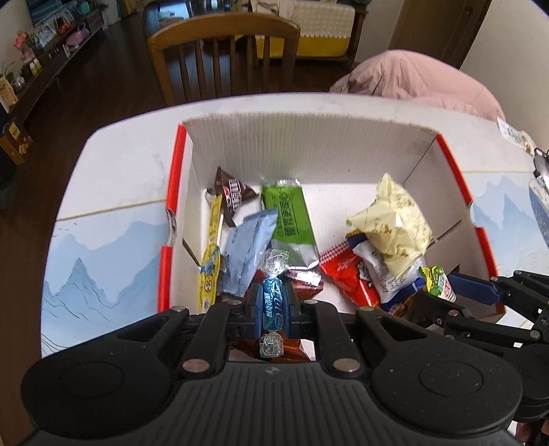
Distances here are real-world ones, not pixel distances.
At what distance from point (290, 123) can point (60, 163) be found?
177.8 cm

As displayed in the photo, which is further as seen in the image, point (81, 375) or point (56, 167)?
point (56, 167)

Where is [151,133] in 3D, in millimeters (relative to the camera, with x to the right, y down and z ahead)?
(-188, -149, 352)

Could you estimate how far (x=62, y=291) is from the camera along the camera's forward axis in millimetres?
239

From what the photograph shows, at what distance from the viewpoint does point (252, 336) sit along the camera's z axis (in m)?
0.10

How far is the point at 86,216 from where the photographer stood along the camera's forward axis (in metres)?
0.29

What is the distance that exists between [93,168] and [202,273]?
258 millimetres

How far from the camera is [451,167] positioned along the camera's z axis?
22.2 centimetres

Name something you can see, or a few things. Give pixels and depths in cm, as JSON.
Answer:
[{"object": "wooden chair", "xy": [224, 26], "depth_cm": 57.6}, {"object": "pink cushion", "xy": [418, 82], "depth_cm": 54.2}, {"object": "brown chocolate pack", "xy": [231, 195], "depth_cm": 26.8}, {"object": "blue wrapped candy", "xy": [272, 303], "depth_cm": 13.1}, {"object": "pale yellow bag", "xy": [394, 223], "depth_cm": 18.6}, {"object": "light blue packet", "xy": [250, 247], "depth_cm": 23.2}]

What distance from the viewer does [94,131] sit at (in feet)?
4.49

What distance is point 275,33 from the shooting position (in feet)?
1.98

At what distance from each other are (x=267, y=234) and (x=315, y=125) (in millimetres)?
117

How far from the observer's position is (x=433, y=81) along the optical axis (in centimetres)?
52.7

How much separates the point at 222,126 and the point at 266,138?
4.7 cm

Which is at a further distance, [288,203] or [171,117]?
[171,117]

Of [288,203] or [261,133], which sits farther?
[288,203]

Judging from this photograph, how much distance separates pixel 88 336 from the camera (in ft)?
0.72

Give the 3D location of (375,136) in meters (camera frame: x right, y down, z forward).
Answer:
(0.112, -0.100, 0.251)
